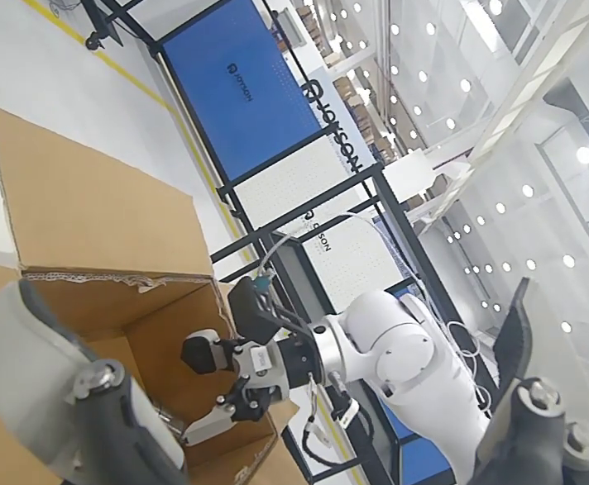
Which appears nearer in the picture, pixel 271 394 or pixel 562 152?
pixel 271 394

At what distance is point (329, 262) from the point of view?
3241 millimetres

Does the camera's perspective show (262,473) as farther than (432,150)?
No

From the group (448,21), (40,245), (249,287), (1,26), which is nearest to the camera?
(40,245)

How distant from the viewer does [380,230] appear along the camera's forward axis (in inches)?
125.14

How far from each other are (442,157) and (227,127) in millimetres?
3546

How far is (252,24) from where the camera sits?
11.469 feet

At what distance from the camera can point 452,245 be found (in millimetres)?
6205

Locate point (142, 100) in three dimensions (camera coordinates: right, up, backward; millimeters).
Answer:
(-1073, 1006, -2927)

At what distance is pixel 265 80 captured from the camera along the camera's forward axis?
11.240 ft

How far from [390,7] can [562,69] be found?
236.1cm

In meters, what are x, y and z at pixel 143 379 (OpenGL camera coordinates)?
(-0.210, -0.191, -0.554)

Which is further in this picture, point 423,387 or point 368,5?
point 368,5

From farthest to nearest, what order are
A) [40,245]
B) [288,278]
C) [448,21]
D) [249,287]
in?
[448,21]
[288,278]
[249,287]
[40,245]

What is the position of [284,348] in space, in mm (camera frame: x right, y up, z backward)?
(-12, -117, -435)

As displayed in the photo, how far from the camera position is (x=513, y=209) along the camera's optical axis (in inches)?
236.16

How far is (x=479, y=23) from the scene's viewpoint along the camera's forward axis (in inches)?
180.04

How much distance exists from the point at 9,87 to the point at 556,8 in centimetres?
485.1

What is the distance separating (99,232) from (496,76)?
5.536 meters

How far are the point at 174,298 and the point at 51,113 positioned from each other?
5.700 ft

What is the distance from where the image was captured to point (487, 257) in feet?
20.234

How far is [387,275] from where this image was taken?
122.30 inches

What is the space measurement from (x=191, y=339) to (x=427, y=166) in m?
5.646
